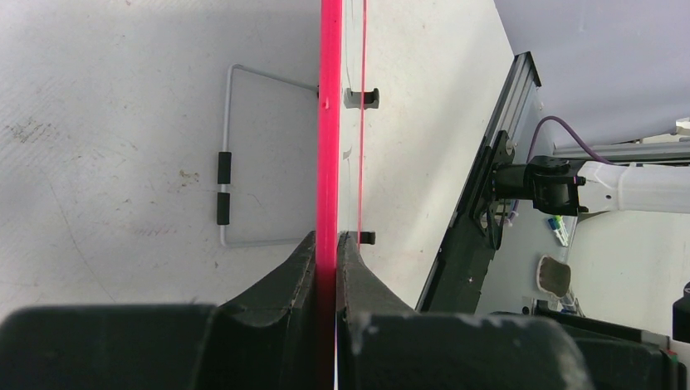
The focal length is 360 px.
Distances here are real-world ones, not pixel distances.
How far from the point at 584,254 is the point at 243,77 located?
2774 mm

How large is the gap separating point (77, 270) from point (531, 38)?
0.822 meters

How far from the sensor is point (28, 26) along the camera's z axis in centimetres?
21.1

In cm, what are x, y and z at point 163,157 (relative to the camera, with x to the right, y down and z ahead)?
(-13.5, -2.8, 26.5)

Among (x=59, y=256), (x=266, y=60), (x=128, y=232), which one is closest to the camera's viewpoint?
(x=59, y=256)

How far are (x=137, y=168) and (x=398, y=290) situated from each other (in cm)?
34.0

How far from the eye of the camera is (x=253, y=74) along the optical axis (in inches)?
12.42

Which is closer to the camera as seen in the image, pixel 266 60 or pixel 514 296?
pixel 266 60

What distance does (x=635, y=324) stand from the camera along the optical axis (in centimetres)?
204.4

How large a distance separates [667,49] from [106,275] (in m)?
0.881

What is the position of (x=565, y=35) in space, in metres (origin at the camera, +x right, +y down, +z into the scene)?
(0.423, -0.306, 0.688)

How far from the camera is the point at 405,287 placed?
483mm

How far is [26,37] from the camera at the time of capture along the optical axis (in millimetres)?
210

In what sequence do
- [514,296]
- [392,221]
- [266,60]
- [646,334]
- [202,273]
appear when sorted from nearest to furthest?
[646,334]
[202,273]
[266,60]
[392,221]
[514,296]

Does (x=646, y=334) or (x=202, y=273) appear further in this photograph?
(x=202, y=273)

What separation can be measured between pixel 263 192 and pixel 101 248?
13.1 centimetres

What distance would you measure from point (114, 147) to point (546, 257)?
89.5 centimetres

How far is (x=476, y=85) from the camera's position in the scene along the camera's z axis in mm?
605

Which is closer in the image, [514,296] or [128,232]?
[128,232]

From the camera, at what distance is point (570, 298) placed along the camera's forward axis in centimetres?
96.1

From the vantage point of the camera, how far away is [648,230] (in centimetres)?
229.6

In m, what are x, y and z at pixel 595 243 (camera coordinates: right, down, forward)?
(1.702, 0.330, 2.423)

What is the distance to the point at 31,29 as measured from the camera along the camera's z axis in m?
0.212
